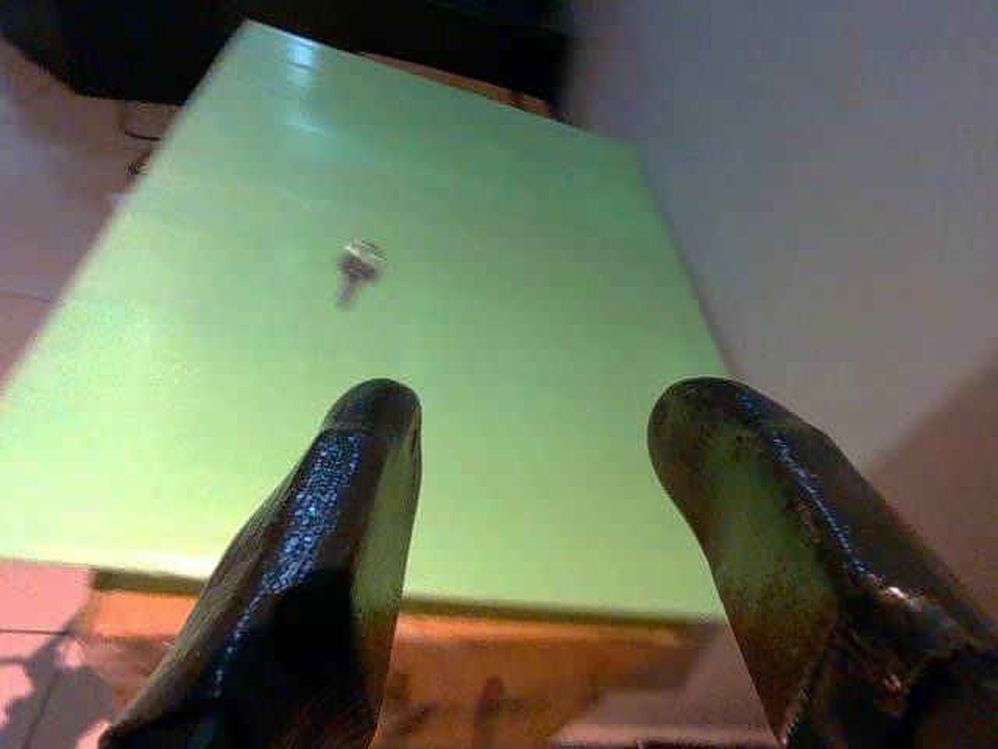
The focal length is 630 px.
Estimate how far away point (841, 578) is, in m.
0.06
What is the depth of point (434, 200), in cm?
50.5
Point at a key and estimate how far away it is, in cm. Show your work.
Location: (356, 270)
Endpoints: (340, 273), (379, 274)
Span in the image = sqrt((379 - 340)^2 + (274 - 273)^2) = 39 px
True span ≈ 2.5 cm
Distance = focal length * true span / span in the image = 630 * 2.5 / 39 = 40.4 cm
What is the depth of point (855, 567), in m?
0.06
